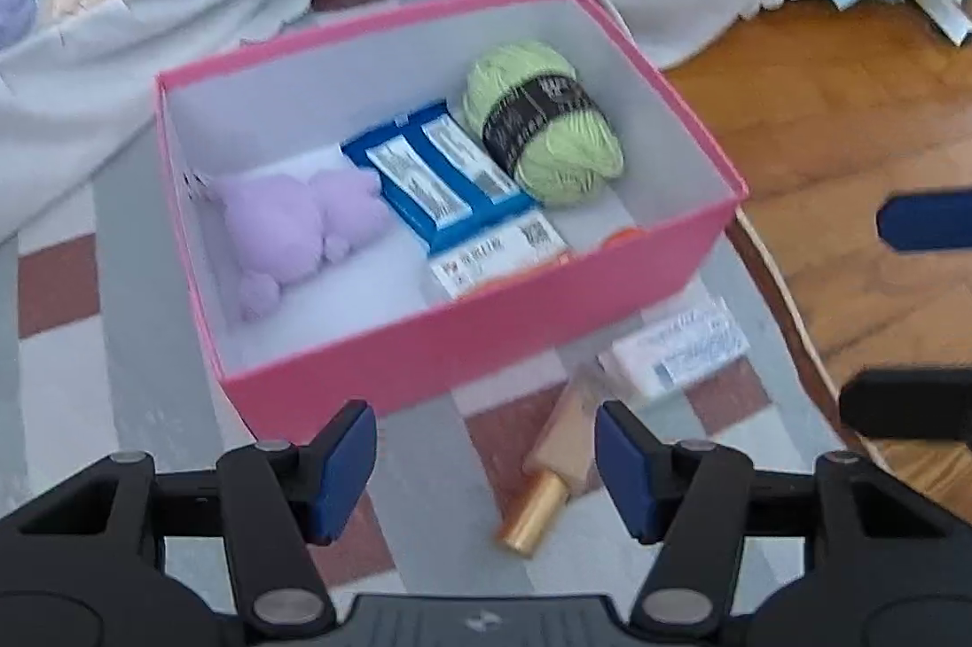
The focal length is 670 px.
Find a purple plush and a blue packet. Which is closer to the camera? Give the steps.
Purple plush: at (286, 228), depth ≈ 36.8 cm
Blue packet: at (444, 187), depth ≈ 41.0 cm
Depths: 36.8 < 41.0
Closer to the camera: purple plush
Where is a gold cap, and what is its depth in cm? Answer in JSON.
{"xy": [543, 499], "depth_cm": 32.8}
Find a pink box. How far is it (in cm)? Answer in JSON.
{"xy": [331, 355], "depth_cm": 26.7}
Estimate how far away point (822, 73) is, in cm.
57.2
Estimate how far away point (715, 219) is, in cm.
33.6
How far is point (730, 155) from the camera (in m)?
0.492
